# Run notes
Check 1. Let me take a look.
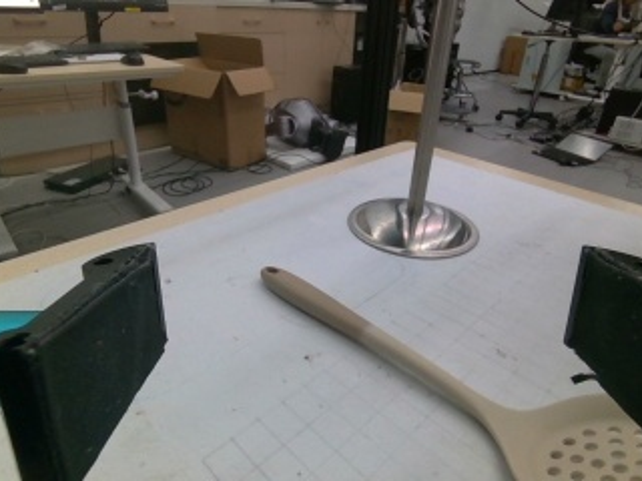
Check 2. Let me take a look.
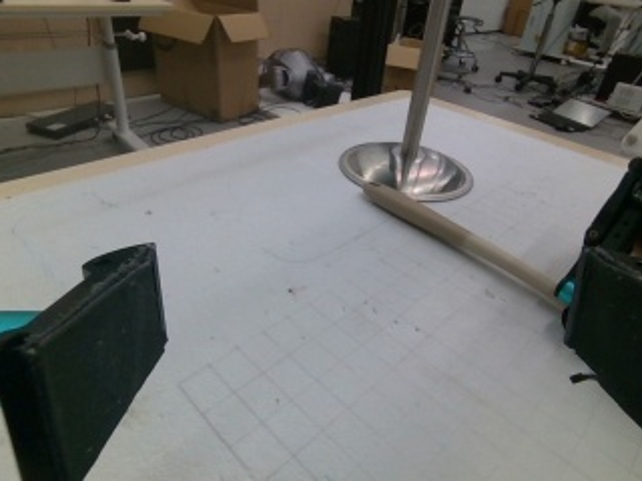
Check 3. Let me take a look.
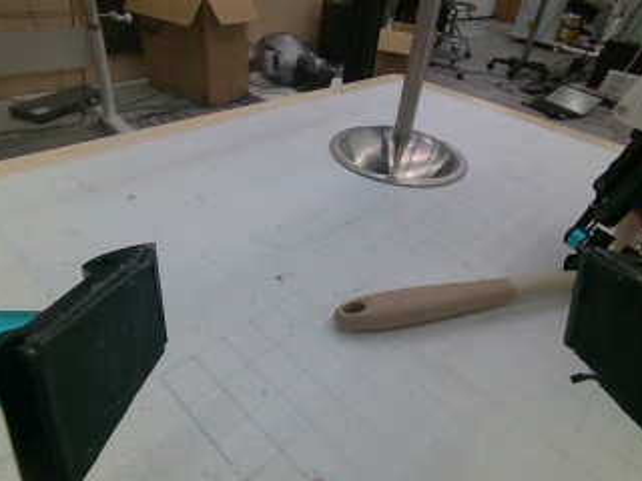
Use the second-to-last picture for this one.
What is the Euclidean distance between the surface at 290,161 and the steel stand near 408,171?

132 mm

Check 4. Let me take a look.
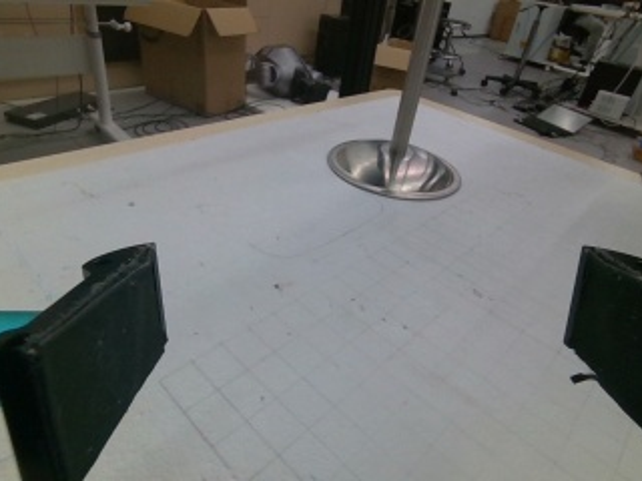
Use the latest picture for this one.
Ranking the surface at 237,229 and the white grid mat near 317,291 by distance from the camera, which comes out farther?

the surface at 237,229

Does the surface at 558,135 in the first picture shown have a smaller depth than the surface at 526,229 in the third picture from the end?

no

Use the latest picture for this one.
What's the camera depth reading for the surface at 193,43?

2041 mm

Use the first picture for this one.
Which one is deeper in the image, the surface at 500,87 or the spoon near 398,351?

the surface at 500,87

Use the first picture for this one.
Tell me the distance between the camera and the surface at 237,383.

287 mm

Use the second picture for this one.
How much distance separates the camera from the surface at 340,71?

2988 mm

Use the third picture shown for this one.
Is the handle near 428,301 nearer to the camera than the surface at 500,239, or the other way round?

the handle near 428,301

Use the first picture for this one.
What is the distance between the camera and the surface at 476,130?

3406 mm

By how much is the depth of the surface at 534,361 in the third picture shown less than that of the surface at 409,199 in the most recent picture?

179 mm

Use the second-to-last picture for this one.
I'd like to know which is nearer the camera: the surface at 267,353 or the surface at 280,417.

the surface at 280,417

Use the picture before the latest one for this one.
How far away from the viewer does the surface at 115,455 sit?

182 mm

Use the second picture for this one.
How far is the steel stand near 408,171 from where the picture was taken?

477 mm

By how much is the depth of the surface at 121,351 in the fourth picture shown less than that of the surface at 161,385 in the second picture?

153 mm

